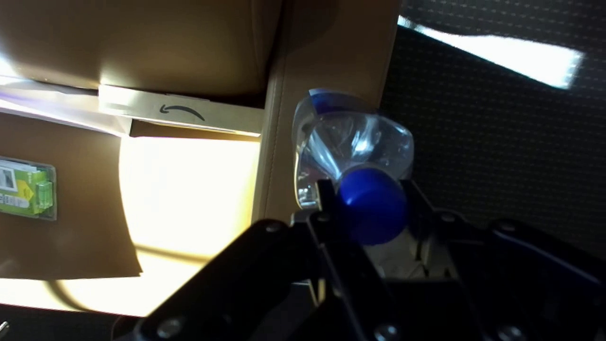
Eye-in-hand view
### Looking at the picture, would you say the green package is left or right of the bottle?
left

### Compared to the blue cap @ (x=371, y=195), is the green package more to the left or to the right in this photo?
left

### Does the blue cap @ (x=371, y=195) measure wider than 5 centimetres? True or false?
false

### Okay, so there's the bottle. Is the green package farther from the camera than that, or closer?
farther

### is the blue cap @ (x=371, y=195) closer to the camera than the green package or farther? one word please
closer

